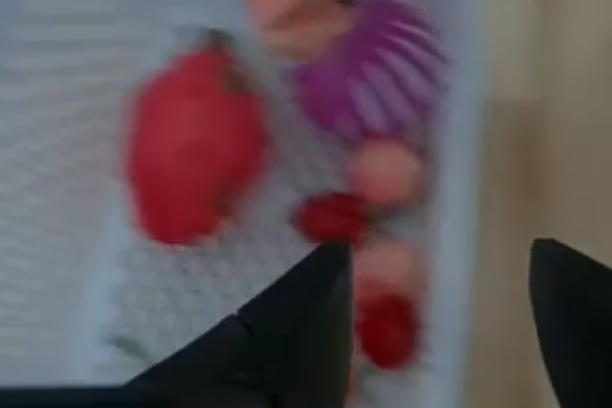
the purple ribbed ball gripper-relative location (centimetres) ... 1.6 left, 1.4 up and 12.0 forward
